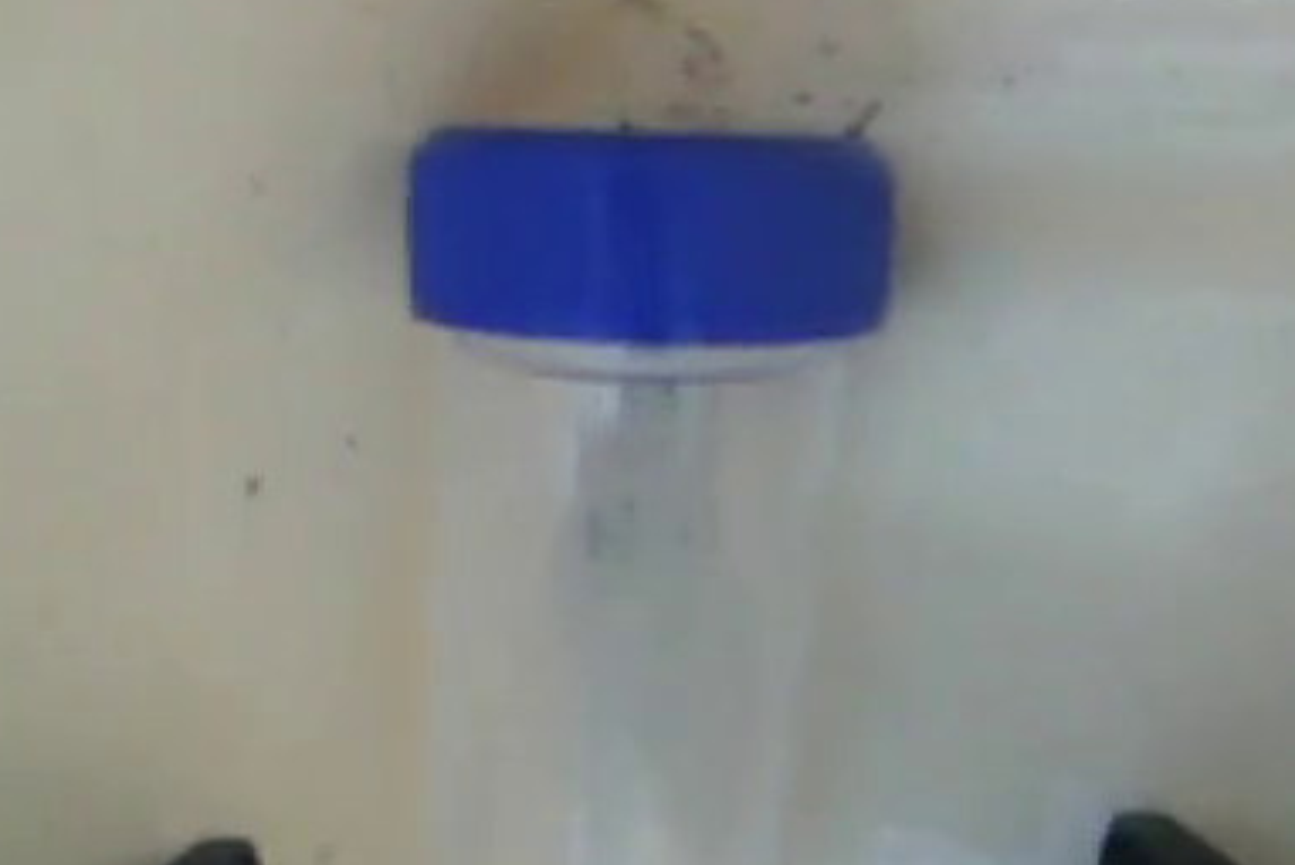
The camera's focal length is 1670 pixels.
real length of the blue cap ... 0.031 m
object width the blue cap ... 0.012 m
